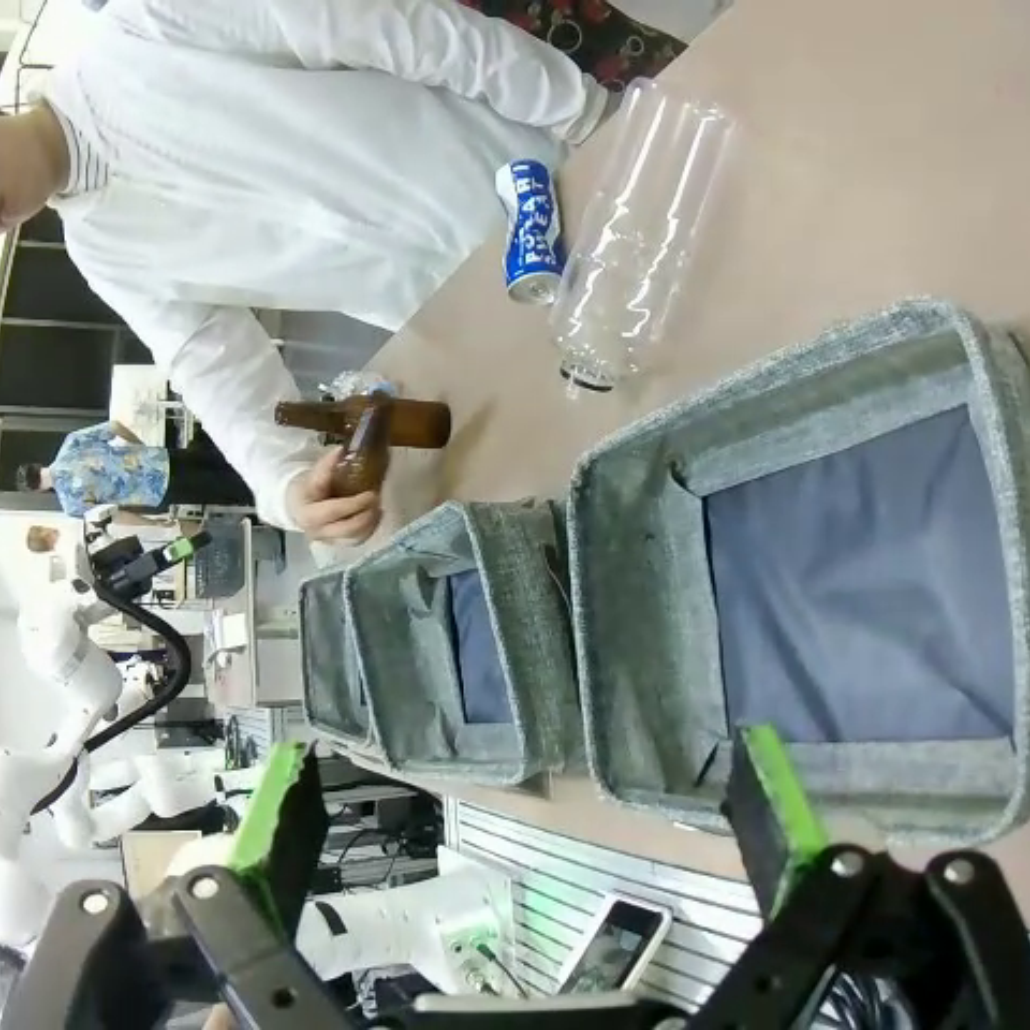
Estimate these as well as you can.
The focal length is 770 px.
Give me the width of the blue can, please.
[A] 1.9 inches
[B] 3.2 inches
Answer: [A]
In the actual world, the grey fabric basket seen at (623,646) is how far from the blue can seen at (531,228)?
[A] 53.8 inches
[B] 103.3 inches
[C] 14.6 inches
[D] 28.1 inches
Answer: [C]
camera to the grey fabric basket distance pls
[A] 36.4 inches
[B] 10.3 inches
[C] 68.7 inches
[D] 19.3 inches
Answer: [D]
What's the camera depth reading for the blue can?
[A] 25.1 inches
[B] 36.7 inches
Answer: [A]
